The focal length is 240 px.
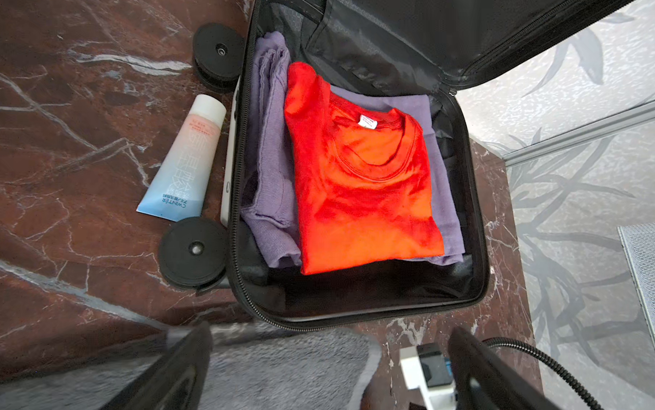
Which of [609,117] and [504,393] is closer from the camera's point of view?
[504,393]

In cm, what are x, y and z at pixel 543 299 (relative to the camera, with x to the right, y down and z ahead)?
(60.5, 24.7, 68.1)

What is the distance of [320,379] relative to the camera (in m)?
0.277

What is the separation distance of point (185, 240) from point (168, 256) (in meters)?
0.016

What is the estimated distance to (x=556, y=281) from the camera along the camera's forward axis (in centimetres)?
66.6

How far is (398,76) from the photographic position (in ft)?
1.210

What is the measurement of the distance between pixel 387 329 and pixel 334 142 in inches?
10.70

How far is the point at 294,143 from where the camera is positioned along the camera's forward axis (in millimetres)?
242

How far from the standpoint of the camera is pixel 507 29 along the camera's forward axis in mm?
327

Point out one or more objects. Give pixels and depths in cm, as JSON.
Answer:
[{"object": "tube", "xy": [185, 162], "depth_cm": 25.0}]

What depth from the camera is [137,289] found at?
22.6 cm

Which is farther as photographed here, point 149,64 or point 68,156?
point 149,64

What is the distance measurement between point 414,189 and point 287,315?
0.823ft

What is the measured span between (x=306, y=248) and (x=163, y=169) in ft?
0.527

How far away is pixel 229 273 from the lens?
0.179m

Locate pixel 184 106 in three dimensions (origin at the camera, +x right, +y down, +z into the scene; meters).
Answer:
(-0.164, -0.106, 0.282)

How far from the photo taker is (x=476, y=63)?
38.3 cm

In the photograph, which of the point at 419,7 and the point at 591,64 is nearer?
the point at 419,7
